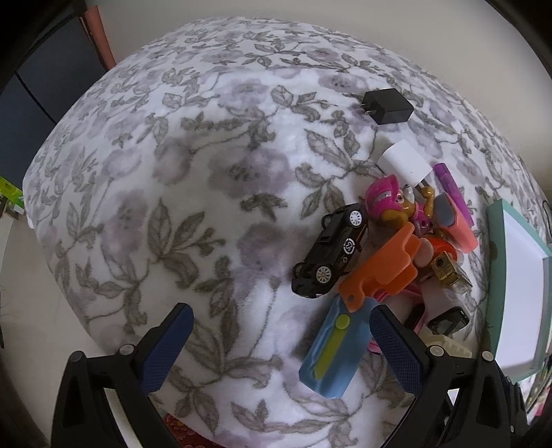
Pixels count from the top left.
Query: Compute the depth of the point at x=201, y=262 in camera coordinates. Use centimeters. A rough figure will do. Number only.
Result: 15
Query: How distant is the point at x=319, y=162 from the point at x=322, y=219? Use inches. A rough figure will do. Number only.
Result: 2
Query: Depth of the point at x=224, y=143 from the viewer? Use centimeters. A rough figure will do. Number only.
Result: 18
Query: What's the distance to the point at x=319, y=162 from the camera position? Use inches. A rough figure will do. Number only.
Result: 7
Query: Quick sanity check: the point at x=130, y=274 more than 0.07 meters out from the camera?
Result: Yes.
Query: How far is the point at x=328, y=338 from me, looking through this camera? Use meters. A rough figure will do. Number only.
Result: 0.12
